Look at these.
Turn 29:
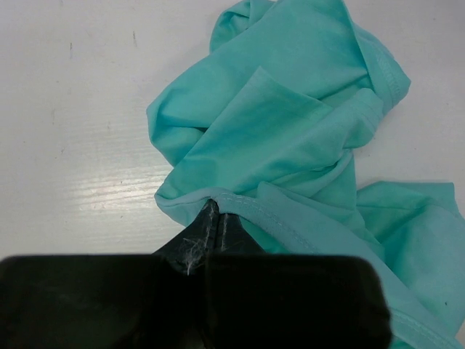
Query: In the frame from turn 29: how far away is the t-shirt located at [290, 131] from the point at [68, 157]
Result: 0.217 meters
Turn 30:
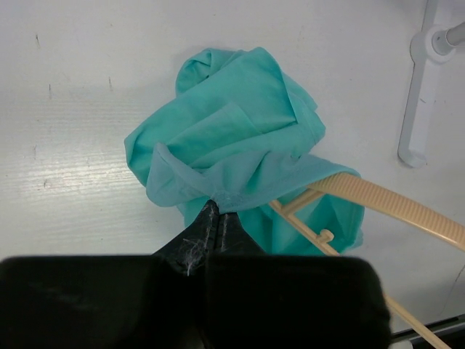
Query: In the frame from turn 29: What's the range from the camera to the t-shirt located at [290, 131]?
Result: 0.238 meters
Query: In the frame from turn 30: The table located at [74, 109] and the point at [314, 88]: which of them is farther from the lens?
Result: The point at [314, 88]
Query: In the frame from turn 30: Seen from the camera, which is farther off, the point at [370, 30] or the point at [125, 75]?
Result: The point at [370, 30]
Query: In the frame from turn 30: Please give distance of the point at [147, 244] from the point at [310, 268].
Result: 0.335 meters
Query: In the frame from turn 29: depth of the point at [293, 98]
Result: 0.224 meters
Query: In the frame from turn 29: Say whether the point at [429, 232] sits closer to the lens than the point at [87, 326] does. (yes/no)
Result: No
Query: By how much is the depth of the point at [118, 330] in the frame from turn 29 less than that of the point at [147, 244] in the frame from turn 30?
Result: 0.312 meters
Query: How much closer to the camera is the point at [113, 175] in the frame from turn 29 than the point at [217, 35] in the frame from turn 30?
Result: 0.081 meters
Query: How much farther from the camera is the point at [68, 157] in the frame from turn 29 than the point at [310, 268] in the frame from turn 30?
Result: 0.247 meters
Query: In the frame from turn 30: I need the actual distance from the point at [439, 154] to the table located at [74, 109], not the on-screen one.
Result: 0.525 meters
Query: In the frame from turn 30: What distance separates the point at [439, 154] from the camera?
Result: 0.446 meters
